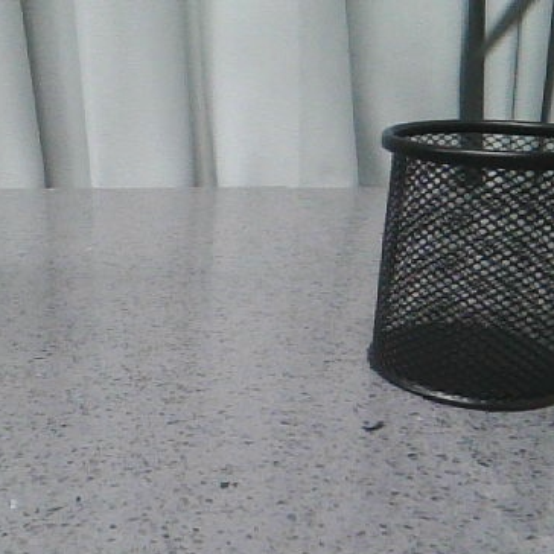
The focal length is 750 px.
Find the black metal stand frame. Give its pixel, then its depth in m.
(477, 40), 0.743 m
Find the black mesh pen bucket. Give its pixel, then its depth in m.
(492, 229), 0.261 m
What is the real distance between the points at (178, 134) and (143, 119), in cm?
3.5
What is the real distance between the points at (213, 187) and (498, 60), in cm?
27.1
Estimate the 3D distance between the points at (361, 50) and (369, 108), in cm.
5.1
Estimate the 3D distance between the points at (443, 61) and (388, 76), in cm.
4.8
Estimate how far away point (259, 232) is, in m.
0.69
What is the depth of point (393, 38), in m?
0.67
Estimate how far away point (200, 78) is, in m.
0.69
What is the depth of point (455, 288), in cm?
27.4
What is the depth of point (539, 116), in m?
0.68
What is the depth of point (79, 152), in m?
0.70
